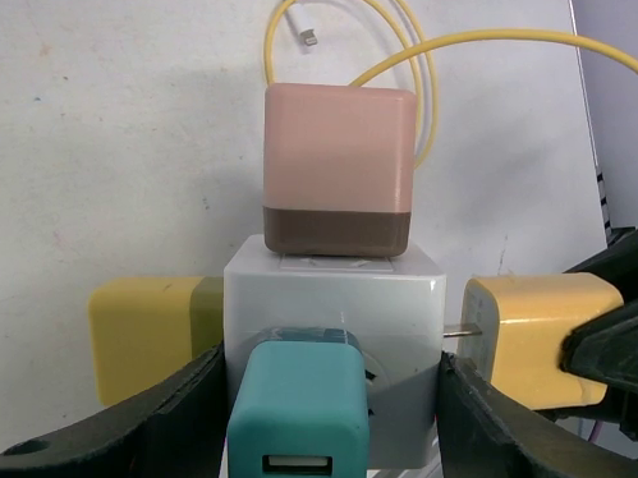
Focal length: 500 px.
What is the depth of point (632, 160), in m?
0.594
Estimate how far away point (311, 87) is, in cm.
12.7
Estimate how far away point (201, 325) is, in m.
0.149
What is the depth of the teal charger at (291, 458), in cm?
9.0
